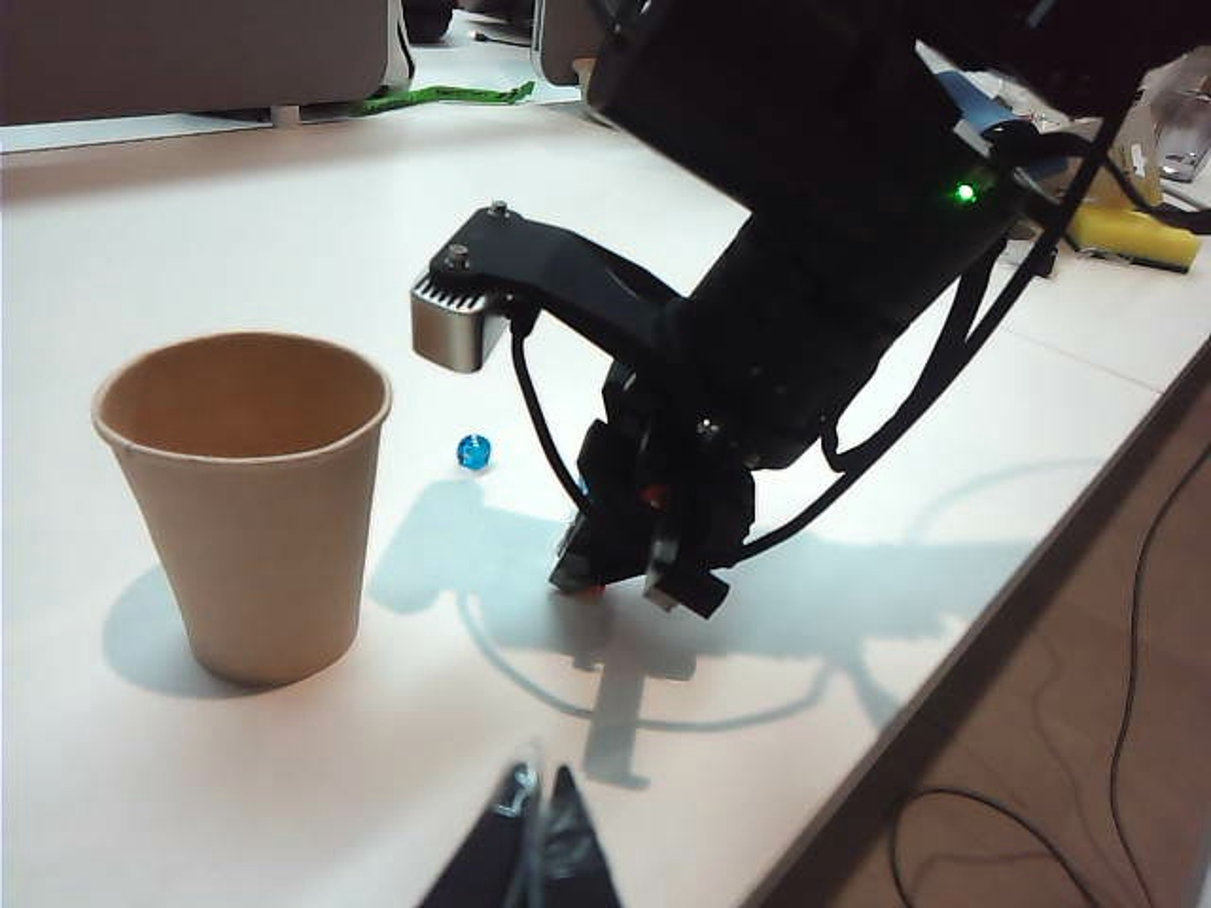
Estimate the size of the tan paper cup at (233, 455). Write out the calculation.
Real size ~ 10.6 cm
Edges: (203, 665), (251, 333)
Apparent size = sqrt((251 - 203)**2 + (665 - 333)**2) = 335 px
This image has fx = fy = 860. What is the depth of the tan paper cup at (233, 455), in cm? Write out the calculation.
Distance = focal length * real size / apparent size = 860 * 10.6 / 335 = 27.2 cm
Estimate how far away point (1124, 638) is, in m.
1.40
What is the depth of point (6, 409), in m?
0.38
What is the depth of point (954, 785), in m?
1.12
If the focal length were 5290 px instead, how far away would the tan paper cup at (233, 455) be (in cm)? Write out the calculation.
Distance = focal length * real size / apparent size = 5290 * 10.6 / 335 = 167.4 cm
